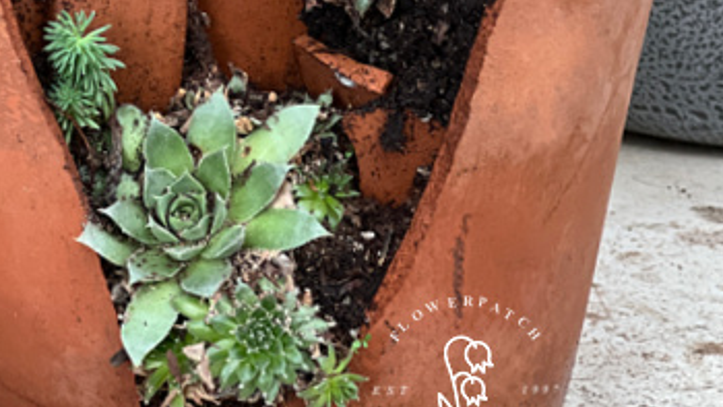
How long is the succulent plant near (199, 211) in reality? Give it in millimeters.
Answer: about 85mm
